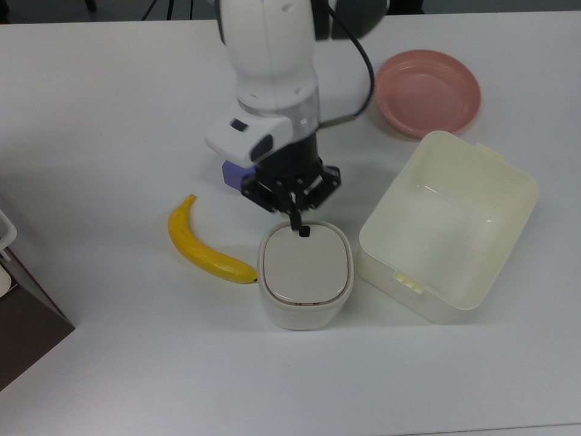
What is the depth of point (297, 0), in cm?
47.1
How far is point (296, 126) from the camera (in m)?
0.559
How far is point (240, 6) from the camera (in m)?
0.465
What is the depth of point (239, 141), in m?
0.544
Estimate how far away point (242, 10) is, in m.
0.466
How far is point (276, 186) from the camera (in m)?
0.655
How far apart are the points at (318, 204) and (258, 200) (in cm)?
7.6
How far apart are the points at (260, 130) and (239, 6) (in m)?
0.123
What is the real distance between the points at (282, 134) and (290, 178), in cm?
10.9
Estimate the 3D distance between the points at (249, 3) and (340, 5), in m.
0.124
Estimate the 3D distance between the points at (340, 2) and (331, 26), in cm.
2.9
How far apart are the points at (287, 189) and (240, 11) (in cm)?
25.3
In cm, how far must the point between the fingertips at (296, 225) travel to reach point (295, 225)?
0.6
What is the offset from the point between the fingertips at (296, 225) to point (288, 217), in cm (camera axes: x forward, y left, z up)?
-2.3, 1.1, 1.2
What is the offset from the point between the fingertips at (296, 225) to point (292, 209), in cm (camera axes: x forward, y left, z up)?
-3.7, 0.6, 2.2
